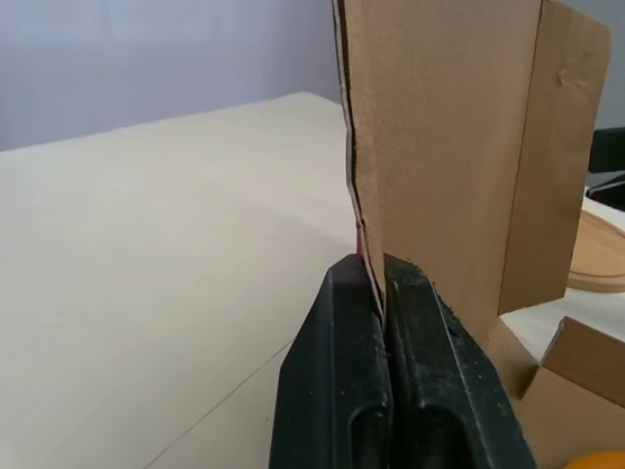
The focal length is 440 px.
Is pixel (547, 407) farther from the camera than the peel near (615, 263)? No
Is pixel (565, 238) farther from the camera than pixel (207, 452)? Yes
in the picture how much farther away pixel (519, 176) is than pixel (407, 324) 17.4cm
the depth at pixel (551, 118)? 23.4cm
